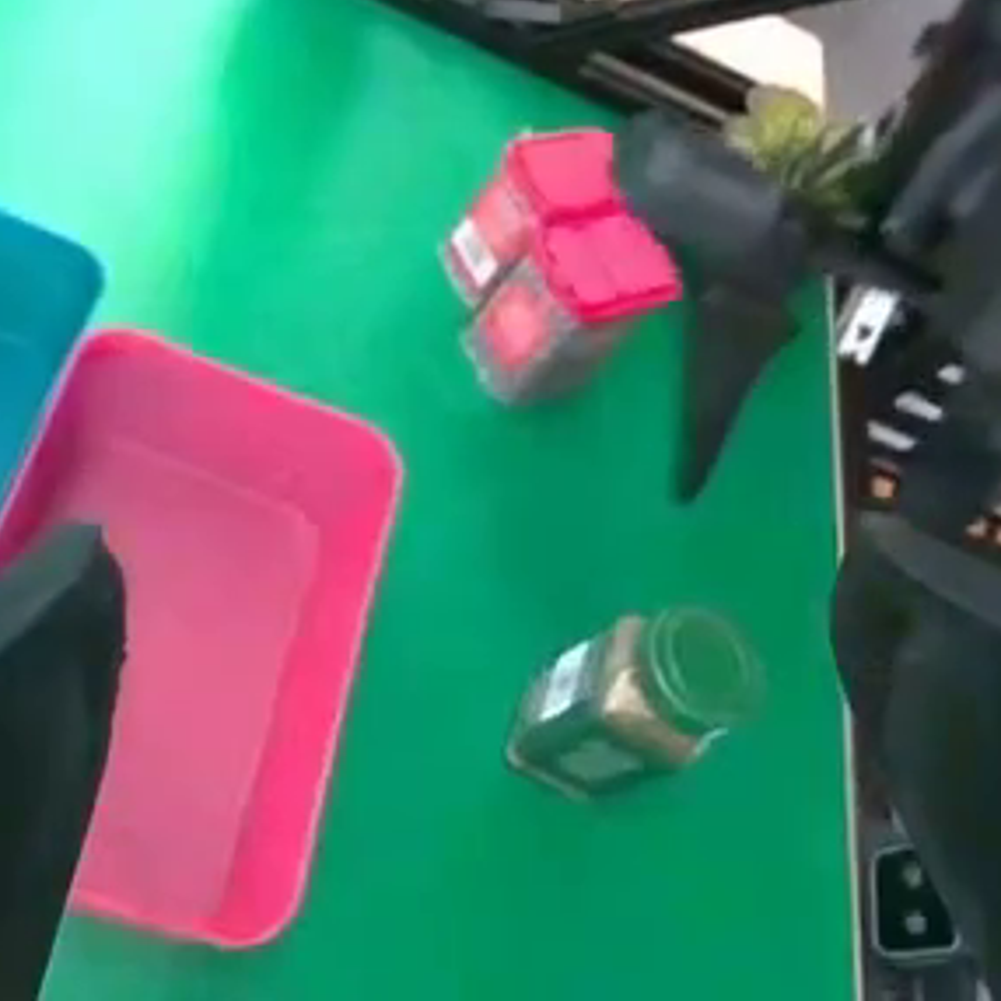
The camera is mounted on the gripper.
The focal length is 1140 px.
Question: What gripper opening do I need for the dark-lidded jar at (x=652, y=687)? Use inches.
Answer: Around 2.1 in across.

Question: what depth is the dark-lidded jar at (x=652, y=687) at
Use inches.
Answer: Maybe 14.8 in.

